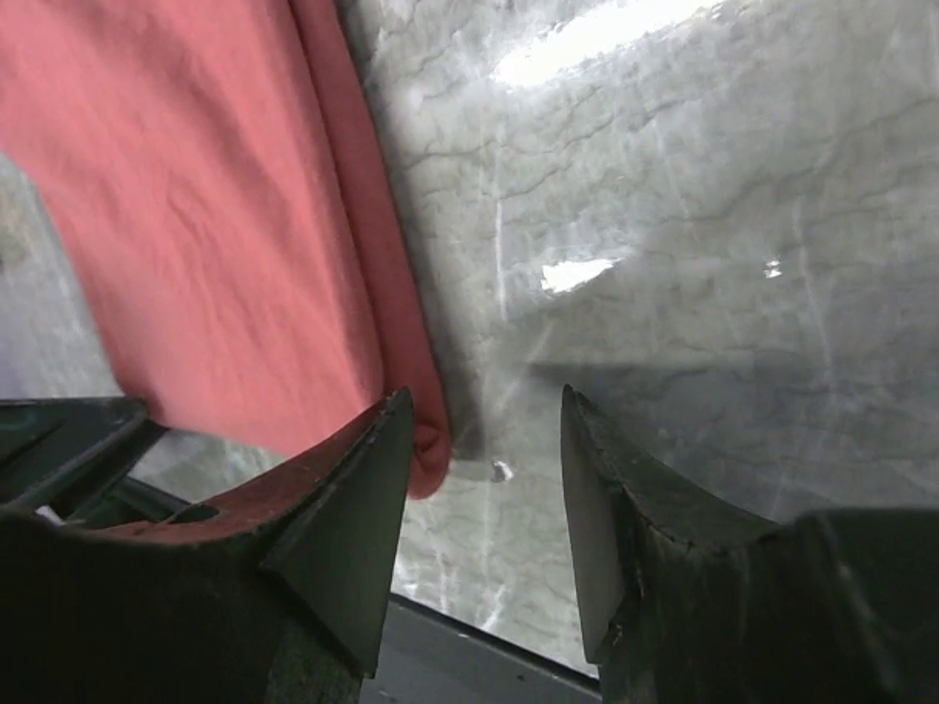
- distance gripper fingertips→the cloth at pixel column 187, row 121, in mm?
- 133 millimetres
